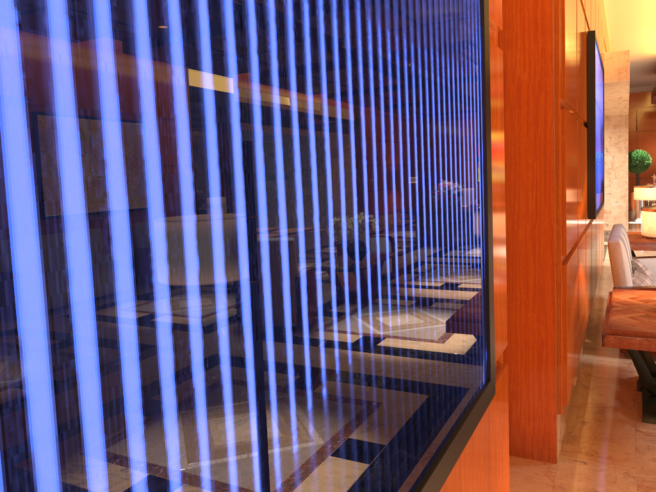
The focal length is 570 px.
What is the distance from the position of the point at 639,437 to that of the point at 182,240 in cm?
364

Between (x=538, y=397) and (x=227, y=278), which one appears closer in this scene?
(x=227, y=278)

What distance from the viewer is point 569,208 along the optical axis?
305cm

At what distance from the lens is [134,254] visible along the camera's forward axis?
288mm

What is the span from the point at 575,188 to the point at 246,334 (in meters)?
3.45

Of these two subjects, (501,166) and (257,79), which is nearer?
(257,79)

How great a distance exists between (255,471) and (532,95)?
2.82 metres

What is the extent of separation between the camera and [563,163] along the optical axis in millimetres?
2898

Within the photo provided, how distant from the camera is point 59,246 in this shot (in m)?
0.25

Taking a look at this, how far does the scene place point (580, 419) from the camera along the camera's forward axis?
3.48 meters

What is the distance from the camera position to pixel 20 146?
234 mm

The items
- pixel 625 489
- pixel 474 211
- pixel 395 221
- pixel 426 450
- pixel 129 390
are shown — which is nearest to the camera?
pixel 129 390

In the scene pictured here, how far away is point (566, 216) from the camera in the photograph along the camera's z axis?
293cm

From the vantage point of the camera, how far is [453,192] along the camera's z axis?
821 mm

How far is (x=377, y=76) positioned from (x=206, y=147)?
0.28 meters

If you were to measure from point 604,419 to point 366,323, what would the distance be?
353 centimetres

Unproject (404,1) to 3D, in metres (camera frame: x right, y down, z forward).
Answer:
(0.09, -0.25, 0.64)

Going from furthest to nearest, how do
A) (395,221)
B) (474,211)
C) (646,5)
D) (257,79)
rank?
(646,5) > (474,211) > (395,221) > (257,79)

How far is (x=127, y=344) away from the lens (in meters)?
0.28

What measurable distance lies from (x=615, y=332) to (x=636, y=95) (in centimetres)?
1904

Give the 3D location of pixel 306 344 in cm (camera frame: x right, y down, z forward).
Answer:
(-2, 10, 44)

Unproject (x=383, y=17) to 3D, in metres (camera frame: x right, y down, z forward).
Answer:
(0.06, -0.21, 0.58)

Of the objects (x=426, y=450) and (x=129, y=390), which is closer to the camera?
(x=129, y=390)
